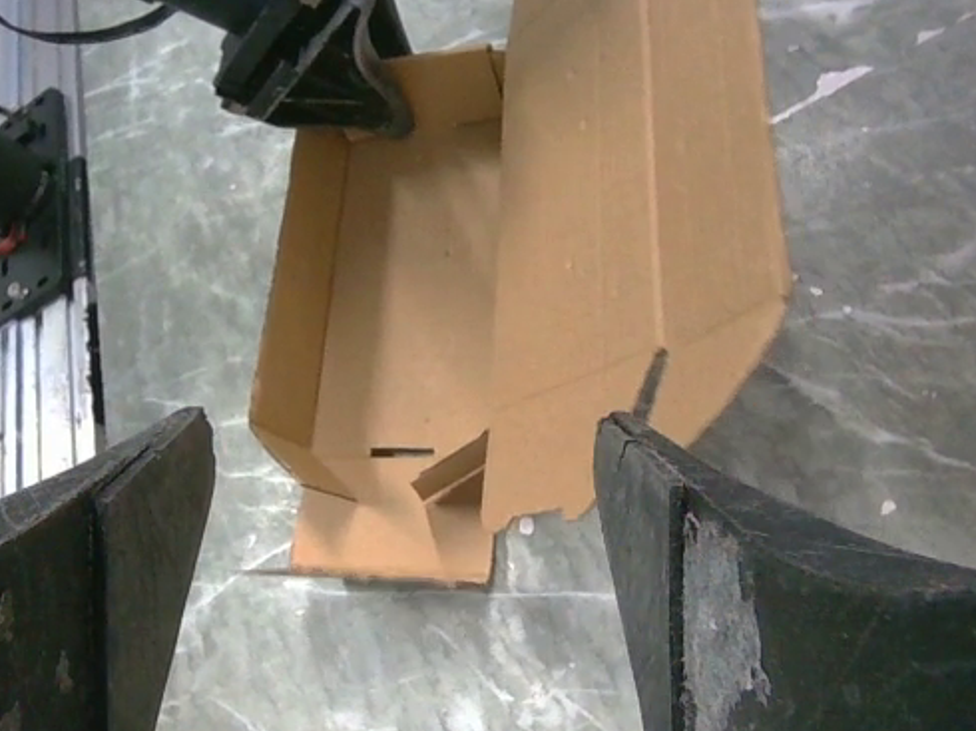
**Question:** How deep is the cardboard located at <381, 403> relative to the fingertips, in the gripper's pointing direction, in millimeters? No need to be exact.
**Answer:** 123 mm

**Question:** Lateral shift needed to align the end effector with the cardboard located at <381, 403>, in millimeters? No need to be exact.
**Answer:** left by 21 mm

